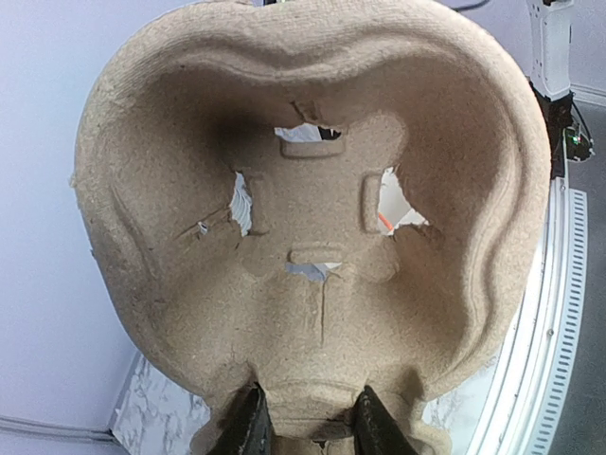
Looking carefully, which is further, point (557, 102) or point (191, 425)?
point (191, 425)

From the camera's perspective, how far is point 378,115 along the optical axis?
0.081m

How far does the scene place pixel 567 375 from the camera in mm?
342

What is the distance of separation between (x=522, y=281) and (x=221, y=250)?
84 mm

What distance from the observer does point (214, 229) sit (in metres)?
0.092

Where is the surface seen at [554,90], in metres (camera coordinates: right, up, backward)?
(0.403, 0.235, -0.382)

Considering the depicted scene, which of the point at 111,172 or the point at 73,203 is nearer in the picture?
the point at 111,172

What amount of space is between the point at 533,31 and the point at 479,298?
510 millimetres

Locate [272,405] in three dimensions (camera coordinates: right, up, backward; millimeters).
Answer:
(-11, -49, -83)

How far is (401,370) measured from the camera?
0.083 meters

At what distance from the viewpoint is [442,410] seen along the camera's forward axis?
0.401 metres

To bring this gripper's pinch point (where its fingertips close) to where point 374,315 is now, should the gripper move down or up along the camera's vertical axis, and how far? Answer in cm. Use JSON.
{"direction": "up", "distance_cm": 2.9}

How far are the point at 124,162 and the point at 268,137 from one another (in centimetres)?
4.2

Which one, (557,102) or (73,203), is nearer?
(557,102)

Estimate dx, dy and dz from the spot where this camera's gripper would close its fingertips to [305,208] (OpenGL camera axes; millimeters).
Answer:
(-2, 61, -5)

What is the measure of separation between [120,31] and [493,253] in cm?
75.6

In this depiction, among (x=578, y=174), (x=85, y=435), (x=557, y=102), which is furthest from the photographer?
(x=85, y=435)

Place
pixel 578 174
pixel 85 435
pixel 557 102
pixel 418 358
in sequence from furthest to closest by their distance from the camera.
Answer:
pixel 85 435
pixel 578 174
pixel 557 102
pixel 418 358

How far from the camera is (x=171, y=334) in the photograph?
79 mm

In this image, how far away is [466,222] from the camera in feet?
0.217

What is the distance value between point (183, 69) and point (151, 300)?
0.055m

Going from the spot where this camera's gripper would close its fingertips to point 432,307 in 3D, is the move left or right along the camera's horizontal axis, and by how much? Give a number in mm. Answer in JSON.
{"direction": "right", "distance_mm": 33}

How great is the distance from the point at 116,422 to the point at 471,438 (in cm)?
77.8

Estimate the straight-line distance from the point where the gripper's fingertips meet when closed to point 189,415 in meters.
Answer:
0.608

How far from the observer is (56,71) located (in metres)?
0.418

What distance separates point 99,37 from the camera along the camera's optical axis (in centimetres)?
46.9

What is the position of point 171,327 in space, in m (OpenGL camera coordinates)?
(-0.038, -0.026, -0.080)
